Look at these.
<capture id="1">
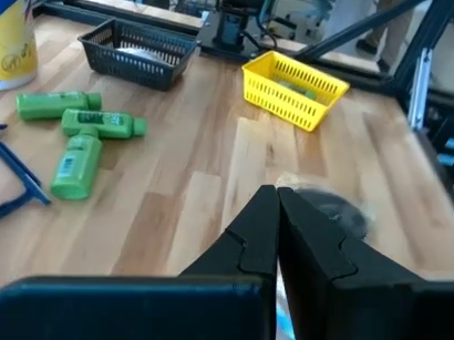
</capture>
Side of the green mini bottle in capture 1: left.
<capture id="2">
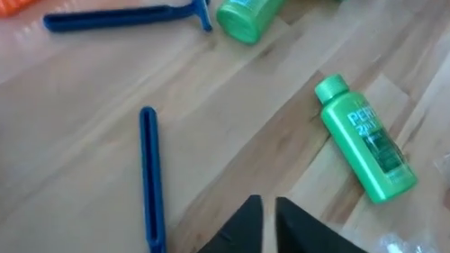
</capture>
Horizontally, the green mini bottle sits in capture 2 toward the right.
